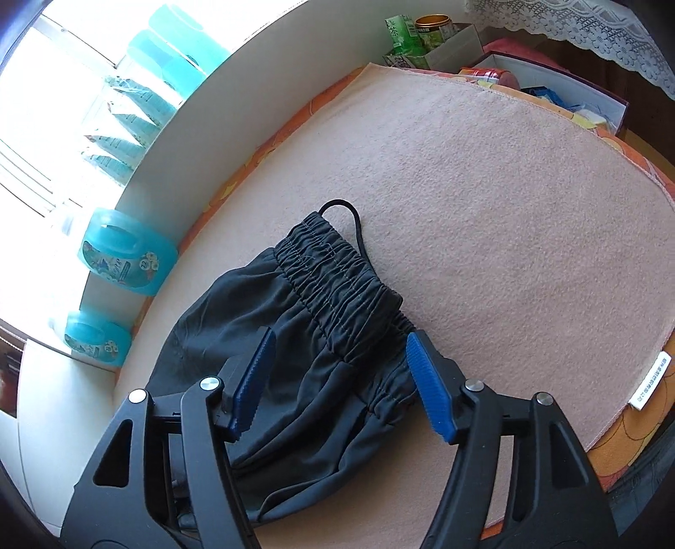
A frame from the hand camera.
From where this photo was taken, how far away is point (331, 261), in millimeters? 174 mm
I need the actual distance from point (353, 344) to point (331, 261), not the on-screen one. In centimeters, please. 6.0 cm
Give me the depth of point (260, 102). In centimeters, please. 39.9 cm
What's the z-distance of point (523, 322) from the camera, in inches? 4.9 in
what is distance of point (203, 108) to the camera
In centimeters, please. 35.7 cm
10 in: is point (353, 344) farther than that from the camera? no
